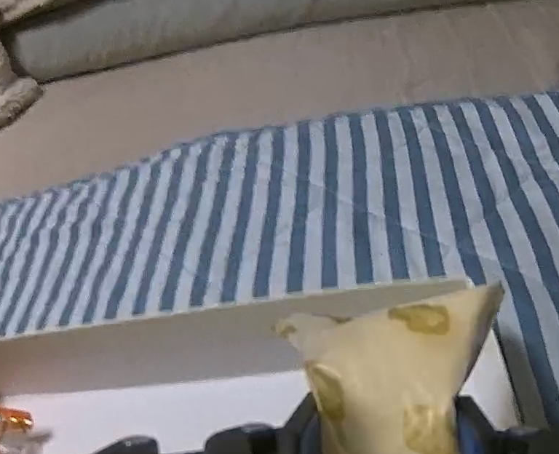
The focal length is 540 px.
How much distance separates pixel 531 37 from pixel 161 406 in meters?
0.571

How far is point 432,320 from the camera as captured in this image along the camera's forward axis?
0.135 metres

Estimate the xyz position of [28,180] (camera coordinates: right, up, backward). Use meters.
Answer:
(-0.294, 0.059, -0.580)

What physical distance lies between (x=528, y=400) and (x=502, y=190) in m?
0.165

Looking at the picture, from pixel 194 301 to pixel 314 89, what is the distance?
31.2cm

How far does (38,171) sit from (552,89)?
55.1 cm

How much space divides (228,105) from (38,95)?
41.2 centimetres

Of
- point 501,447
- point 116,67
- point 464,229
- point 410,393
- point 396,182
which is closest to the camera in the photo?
point 501,447

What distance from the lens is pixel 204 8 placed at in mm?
745

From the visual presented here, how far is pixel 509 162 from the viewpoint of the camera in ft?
1.209

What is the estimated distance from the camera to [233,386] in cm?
28.6

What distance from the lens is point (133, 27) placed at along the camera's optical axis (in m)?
0.765

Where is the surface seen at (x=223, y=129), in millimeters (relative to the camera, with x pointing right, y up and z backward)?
(-59, 98, -542)

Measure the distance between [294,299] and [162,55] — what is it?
2.114ft

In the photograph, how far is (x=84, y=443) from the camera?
281mm

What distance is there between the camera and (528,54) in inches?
21.27

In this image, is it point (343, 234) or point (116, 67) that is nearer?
point (343, 234)

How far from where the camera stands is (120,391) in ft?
0.995

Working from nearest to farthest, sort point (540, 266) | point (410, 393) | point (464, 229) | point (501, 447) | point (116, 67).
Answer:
1. point (501, 447)
2. point (410, 393)
3. point (540, 266)
4. point (464, 229)
5. point (116, 67)

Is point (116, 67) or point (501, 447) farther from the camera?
point (116, 67)

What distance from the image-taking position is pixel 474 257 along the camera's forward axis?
1.002 ft

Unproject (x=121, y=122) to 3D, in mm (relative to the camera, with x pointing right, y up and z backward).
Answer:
(-194, 127, -631)

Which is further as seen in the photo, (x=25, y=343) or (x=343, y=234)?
(x=343, y=234)
